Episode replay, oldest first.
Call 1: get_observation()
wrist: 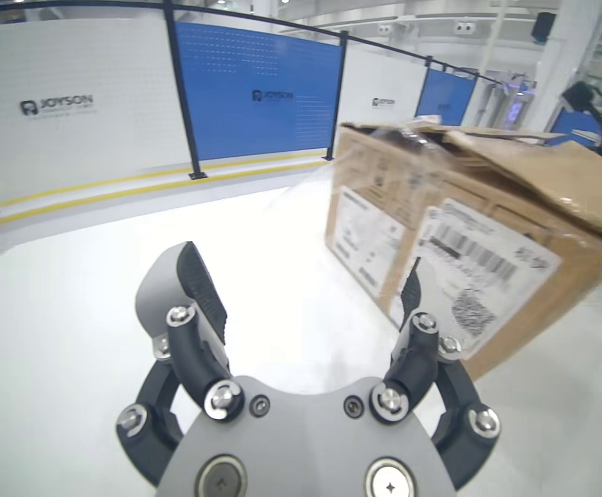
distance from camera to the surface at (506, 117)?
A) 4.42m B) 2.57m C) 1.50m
A
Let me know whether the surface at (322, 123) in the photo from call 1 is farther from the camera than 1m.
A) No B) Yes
B
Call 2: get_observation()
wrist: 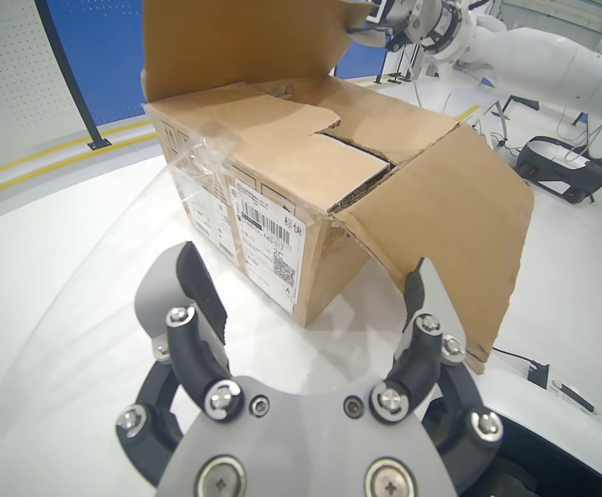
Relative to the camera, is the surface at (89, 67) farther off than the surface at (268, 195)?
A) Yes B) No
A
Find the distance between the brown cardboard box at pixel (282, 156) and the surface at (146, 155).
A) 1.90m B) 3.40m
A
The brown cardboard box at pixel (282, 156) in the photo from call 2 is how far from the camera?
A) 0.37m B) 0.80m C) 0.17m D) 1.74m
C
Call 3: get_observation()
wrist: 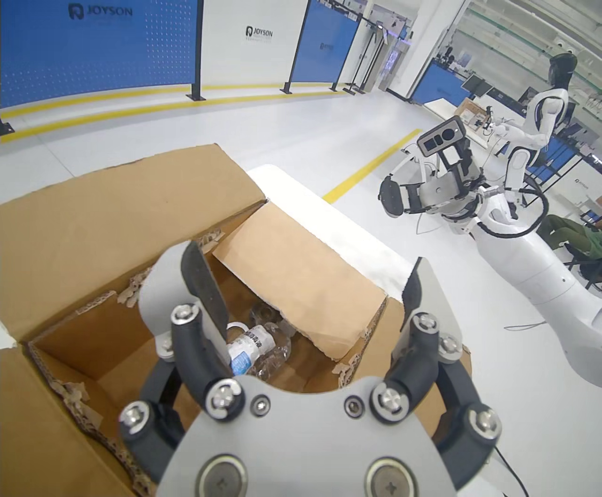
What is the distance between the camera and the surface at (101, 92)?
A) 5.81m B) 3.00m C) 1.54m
C
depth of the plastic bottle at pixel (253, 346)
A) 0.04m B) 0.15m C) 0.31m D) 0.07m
C
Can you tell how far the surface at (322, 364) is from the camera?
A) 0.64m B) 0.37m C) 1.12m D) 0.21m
B
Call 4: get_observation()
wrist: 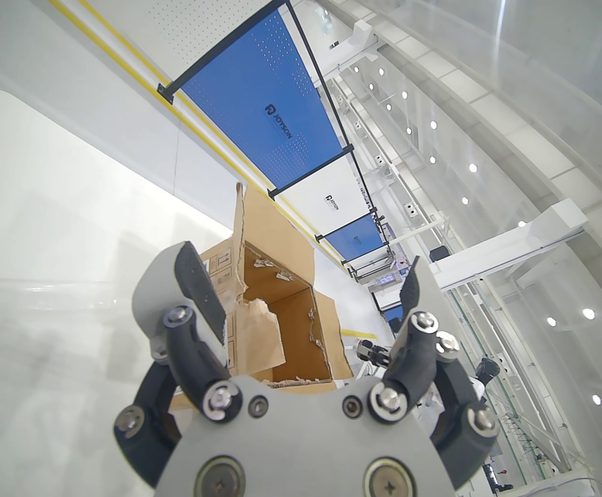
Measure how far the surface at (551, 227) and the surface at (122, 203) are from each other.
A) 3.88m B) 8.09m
B
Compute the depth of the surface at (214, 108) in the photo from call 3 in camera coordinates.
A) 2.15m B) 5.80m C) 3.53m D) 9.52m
A
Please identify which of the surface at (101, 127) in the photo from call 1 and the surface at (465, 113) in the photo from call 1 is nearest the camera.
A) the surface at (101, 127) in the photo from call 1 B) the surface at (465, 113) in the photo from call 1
A
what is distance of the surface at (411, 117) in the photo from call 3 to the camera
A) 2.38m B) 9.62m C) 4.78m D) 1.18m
C
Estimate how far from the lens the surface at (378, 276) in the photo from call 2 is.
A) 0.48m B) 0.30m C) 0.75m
B
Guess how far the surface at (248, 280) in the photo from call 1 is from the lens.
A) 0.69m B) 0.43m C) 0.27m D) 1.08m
C
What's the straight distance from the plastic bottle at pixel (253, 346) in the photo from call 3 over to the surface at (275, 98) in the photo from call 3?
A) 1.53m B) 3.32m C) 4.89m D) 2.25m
B
